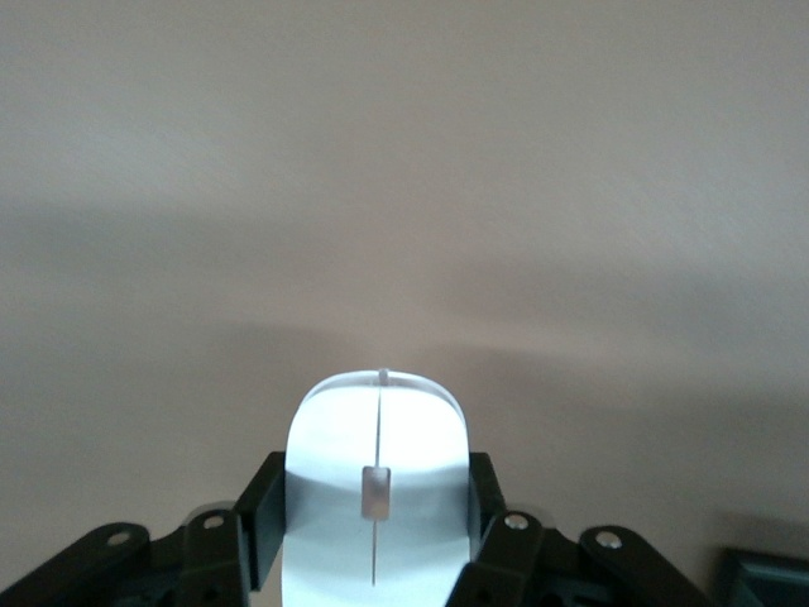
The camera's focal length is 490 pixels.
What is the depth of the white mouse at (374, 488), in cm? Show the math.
Real size ≈ 5.1 cm
Opposite edges: (286, 488), (468, 488)
Apparent size = 468 - 286 = 182 px
Depth = focal length × real size / apparent size = 490 × 5.1 / 182 = 13.7 cm
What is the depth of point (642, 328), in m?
0.230
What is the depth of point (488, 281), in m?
0.228
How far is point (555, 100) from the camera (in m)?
0.214
